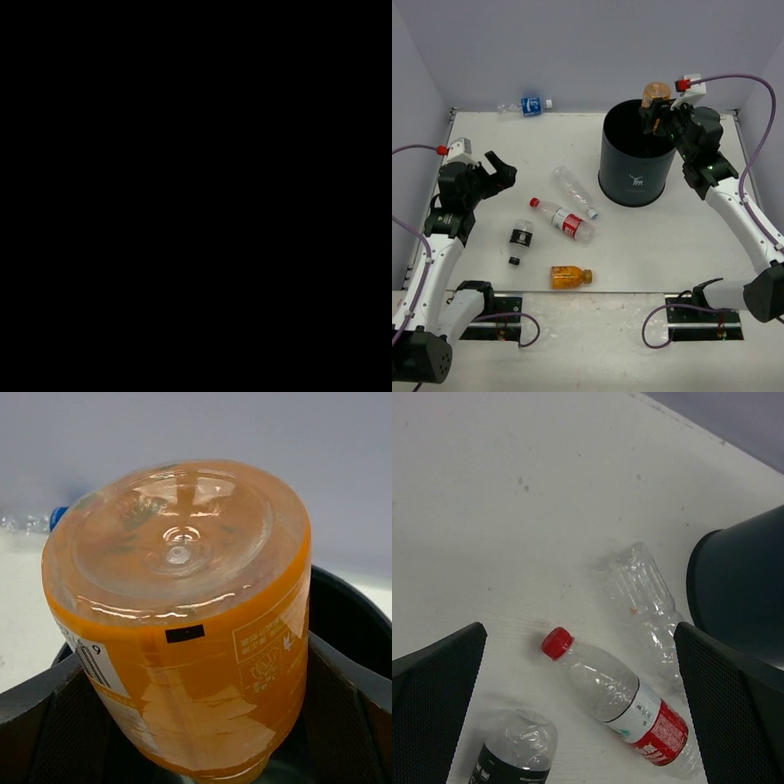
Tell me the gap between the fingertips and the held orange bottle at <183, 629>. A rough figure will do. Reply in plain English.
The distance from the fingertips to the held orange bottle at <183, 629> is 67 millimetres.

